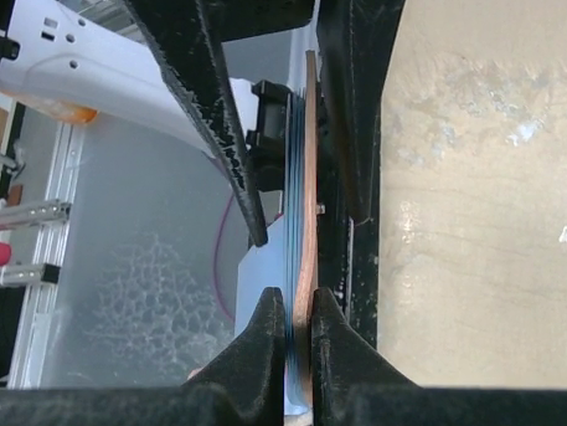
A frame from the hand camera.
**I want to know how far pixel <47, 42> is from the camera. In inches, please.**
Maybe 14.0 in.

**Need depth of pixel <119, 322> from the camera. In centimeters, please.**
I'd say 68.3 cm.

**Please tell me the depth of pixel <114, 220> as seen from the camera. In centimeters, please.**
The camera is 75.5 cm from pixel <114, 220>.

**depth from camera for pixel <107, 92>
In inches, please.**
Looks like 15.3 in.

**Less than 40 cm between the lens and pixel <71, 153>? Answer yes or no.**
No

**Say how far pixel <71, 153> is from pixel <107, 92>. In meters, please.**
About 0.534 m, straight-line.

